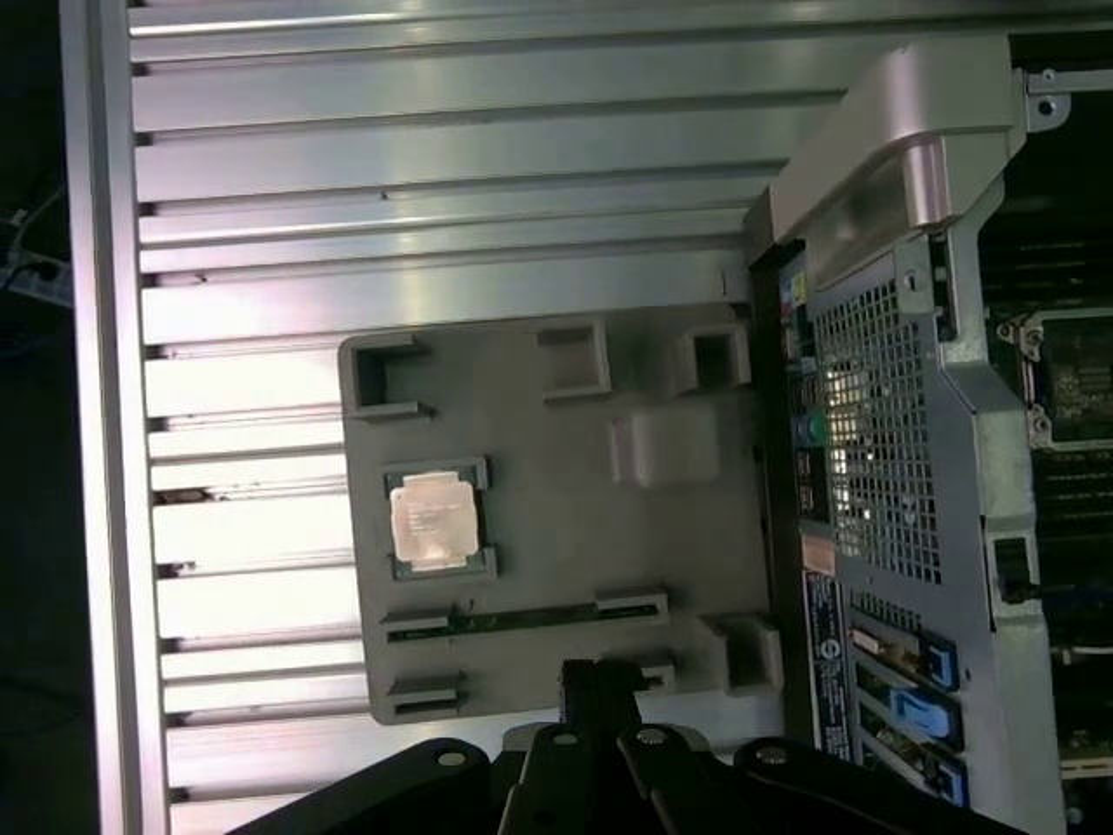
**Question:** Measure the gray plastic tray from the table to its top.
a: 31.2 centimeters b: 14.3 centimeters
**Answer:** b

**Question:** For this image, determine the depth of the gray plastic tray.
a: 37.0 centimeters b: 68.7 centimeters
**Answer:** a

